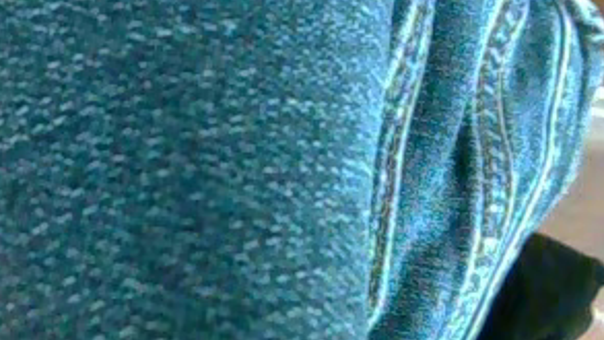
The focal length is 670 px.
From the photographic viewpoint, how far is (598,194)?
1.102ft

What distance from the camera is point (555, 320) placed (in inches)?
11.66

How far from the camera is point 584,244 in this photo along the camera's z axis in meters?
0.339

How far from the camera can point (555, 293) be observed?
29.6 cm

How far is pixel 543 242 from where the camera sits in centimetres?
30.6

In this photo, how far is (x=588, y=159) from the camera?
1.114 ft

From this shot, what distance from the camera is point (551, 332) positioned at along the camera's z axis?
0.297m
